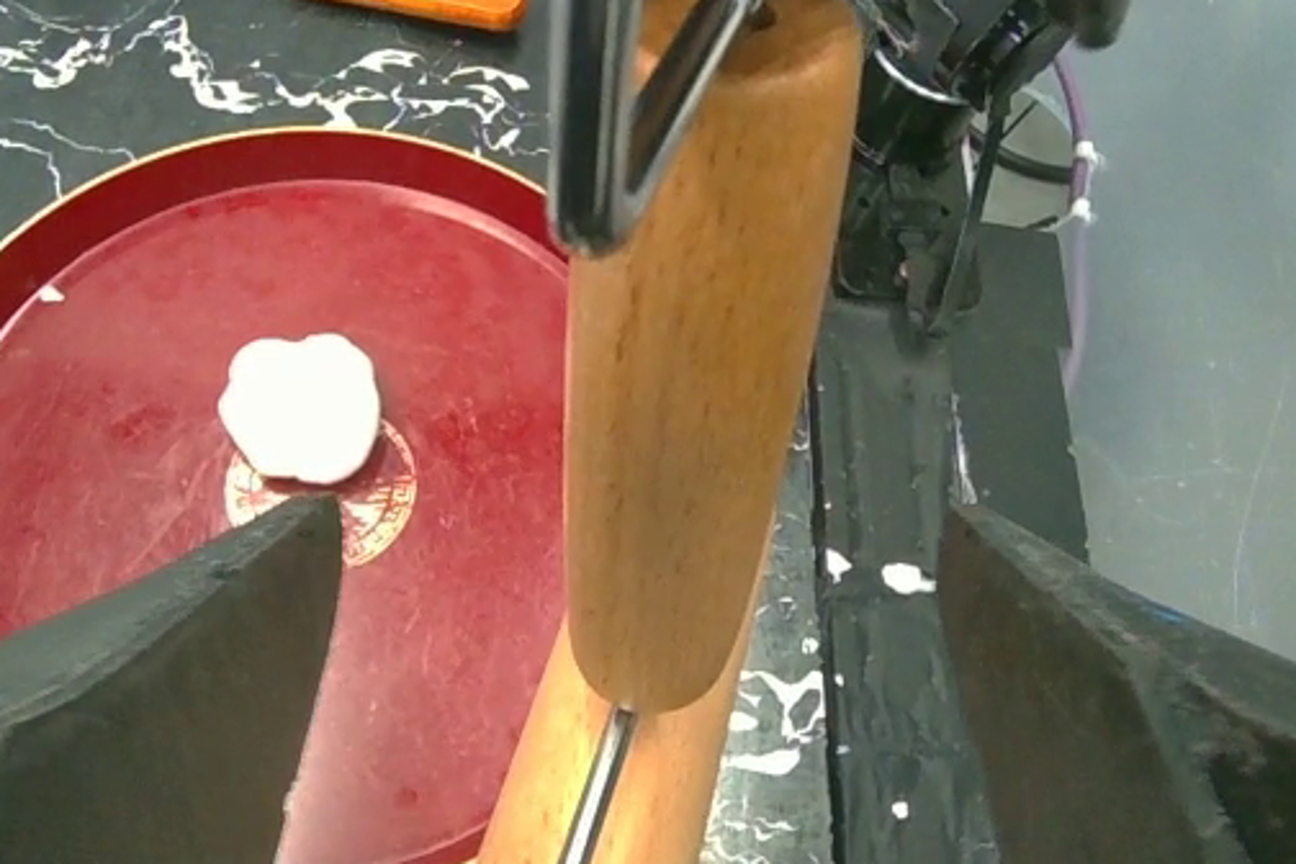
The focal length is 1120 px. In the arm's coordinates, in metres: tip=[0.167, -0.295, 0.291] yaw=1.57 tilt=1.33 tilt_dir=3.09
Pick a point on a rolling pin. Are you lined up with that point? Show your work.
Rolling pin: at (690, 405)
Going straight down, the gripper lands at: (633, 520)
Offset right in the image ≈ -0.006 m (measured in the arm's xy plane; from this camera angle, the point appears right of the landing spot)
Offset up in the image ≈ -0.008 m (measured in the arm's xy plane; from this camera angle, the point appears above the landing spot)
Image right, in the arm's axes = (cos(yaw), sin(yaw)) = (cos(1.57), sin(1.57)) = (0.001, 1.000)
Image up, in the arm's axes = (-sin(yaw), cos(yaw)) = (-1.000, 0.001)
Move = offset right * image right + offset up * image up = -0.006 * (0.001, 1.000) + (-0.008) * (-1.000, 0.001) = (0.008, -0.006) m
Goal = tip + move = (0.167, -0.295) + (0.008, -0.006) = (0.175, -0.301) m
Length of the move = sqrt(0.008^2 + (-0.006)^2) = 0.010 m
Lined up (within 0.02 m)? 0.010 < 0.02, so yes
